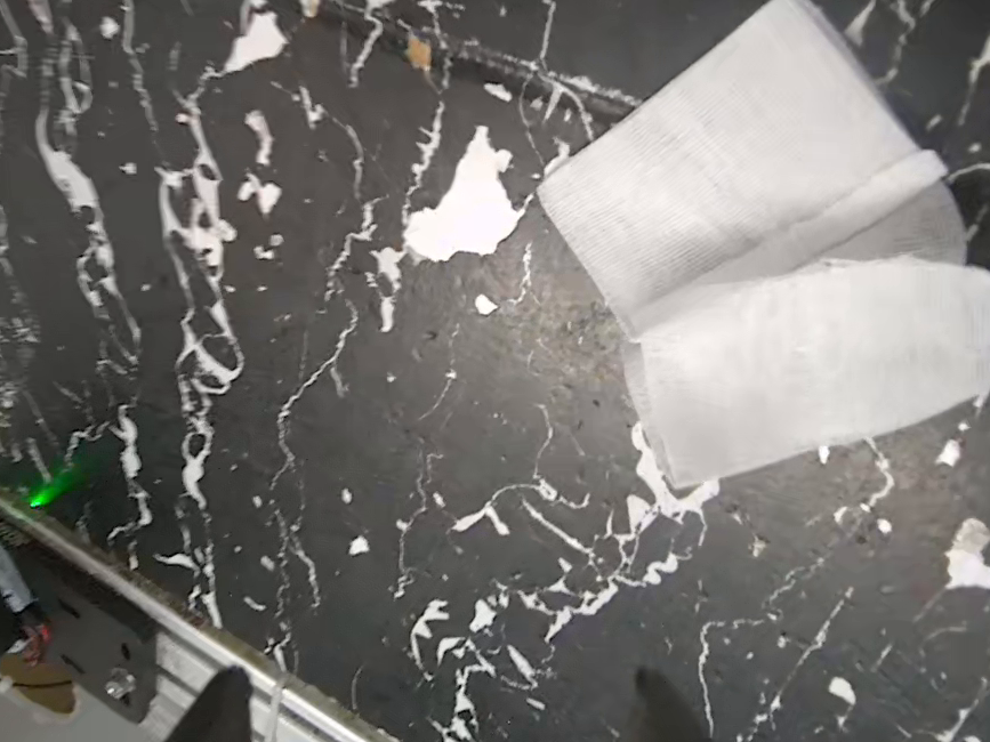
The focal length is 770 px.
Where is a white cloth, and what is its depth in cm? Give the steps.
Position in the image: (759, 222)
Edges: (694, 65), (860, 439)
Span in pixels = √((860 - 694)² + (439 - 65)²) = 409 px
Physical span ≈ 8.4 cm
Distance = focal length × physical span / span in pixels = 770 × 8.4 / 409 = 15.8 cm
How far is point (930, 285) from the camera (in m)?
0.148
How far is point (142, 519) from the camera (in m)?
0.325
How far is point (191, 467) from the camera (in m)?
0.297
